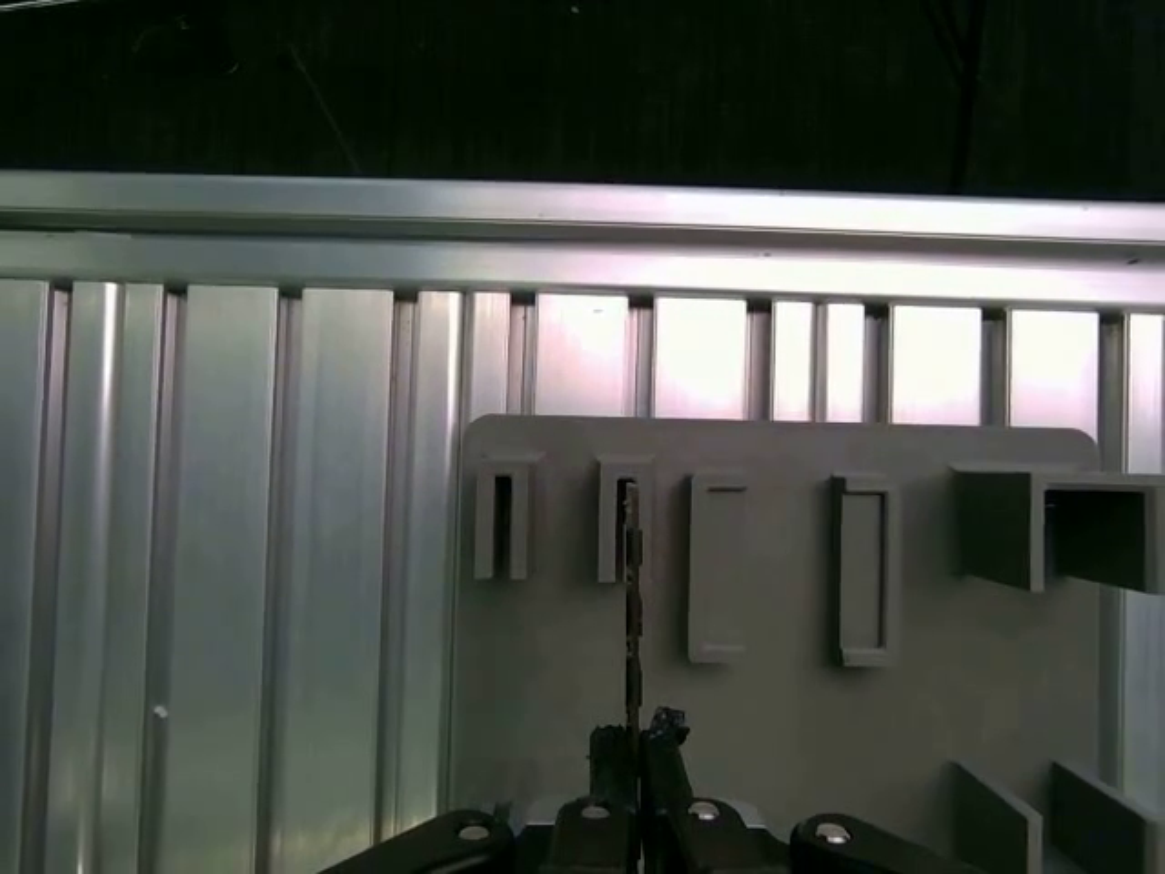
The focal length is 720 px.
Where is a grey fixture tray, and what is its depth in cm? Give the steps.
Pixel: (871, 596)
Edge pixels: (456, 637), (1098, 652)
Apparent size = √((1098 − 456)² + (652 − 637)²) = 642 px
True size ≈ 21.0 cm
Distance = focal length × true size / apparent size = 720 × 21.0 / 642 = 23.6 cm
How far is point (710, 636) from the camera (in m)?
0.22
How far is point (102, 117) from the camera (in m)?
1.05
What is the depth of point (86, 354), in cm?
24.1
